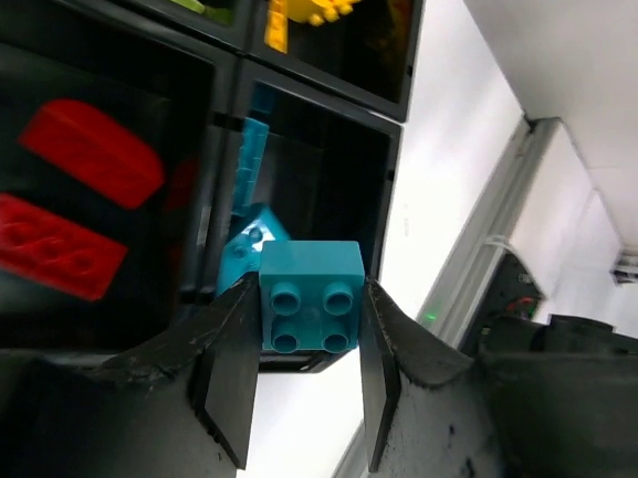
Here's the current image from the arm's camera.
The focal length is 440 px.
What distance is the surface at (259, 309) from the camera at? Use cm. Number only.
13.0
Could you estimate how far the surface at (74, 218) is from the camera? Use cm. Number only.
24.7
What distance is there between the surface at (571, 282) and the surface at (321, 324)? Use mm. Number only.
572
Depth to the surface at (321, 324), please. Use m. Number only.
0.139
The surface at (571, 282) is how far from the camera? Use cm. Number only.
59.1
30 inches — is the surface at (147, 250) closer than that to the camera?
yes
